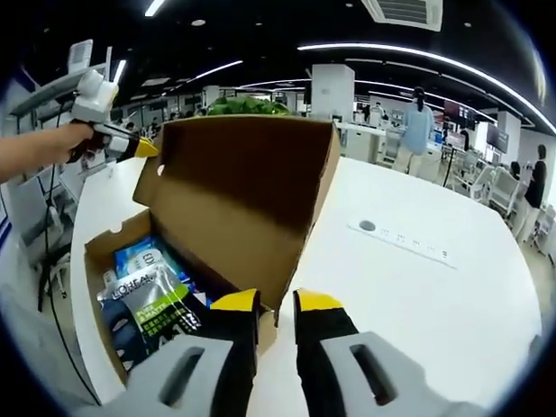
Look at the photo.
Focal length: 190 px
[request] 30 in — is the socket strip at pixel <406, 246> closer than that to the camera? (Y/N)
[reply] Y.
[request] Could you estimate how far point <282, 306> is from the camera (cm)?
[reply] Estimated at 24.1 cm.
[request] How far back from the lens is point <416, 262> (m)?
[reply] Around 0.293 m.
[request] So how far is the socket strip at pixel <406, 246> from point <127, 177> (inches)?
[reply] About 45.4 in.
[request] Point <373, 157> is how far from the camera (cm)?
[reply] Approximately 284.6 cm.
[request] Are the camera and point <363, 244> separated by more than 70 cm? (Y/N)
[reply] N.
